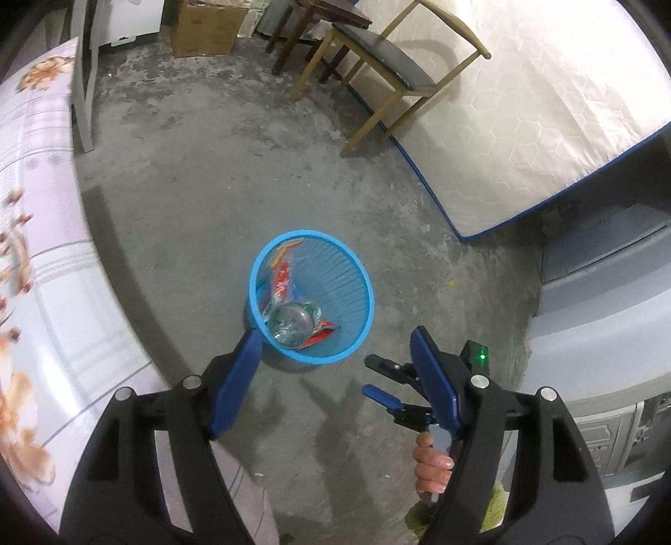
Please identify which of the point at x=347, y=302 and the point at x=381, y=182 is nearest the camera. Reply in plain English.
Out of the point at x=347, y=302 and the point at x=381, y=182, closest to the camera is the point at x=347, y=302.
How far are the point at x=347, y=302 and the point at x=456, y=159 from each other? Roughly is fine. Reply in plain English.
The point at x=456, y=159 lies at a distance from the point at x=347, y=302 of about 919 mm.
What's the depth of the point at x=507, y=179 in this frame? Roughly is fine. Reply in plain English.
Along the camera's viewing axis, the point at x=507, y=179 is 918 mm out.
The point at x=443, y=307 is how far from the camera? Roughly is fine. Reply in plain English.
In camera coordinates, the point at x=443, y=307 has a depth of 979 mm.
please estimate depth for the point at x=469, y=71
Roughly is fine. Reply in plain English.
The point at x=469, y=71 sits 780 mm from the camera.
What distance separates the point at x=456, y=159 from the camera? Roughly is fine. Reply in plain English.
The distance from the camera to the point at x=456, y=159 is 1038 mm.
